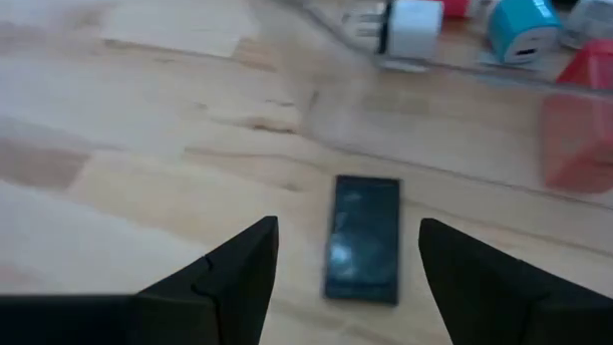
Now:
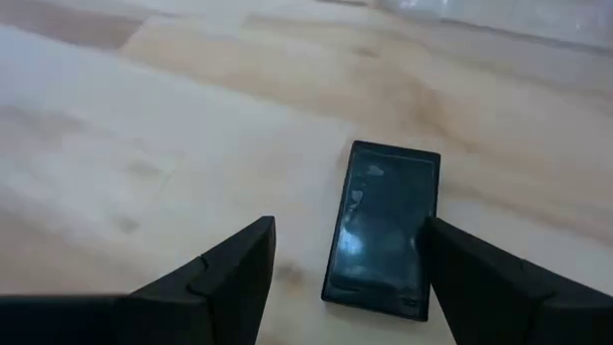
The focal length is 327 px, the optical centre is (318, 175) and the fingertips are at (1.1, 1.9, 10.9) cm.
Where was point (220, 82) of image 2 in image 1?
[160, 225]
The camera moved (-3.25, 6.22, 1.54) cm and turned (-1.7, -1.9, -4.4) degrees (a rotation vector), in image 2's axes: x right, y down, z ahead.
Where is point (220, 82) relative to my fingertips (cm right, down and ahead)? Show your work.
Match in image 1: (160, 225)
Lens distortion: small
With the camera's turn undone = (160, 225) rotated by (1.7, 1.9, 4.4) degrees = (171, 203)
Shift in y = 203 - 82 = 121 px
Pixels from centre = 203 - 175 = 28 px
Depth = (focal length * move down - pixels from centre * move ahead) / shift = (327 * 6.22 - 28 * 1.54) / 121 = (2033.94 - 43.12) / 121 = 1990.82 / 121 = 16.5 cm
Right of the camera = (x - centre x) * depth / focal length = (220 - 318) * 16.5 / 327 = -4.9 cm
Down from the camera = (y - centre y) * depth / focal length = (82 - 175) * 16.5 / 327 = -4.7 cm
Offset = (right, down, depth) - fingertips = (-4.9, -4.7, 16.5) - (1.1, 1.9, 10.9) = (-6.0, -6.6, 5.6) cm
Between the fingers? no
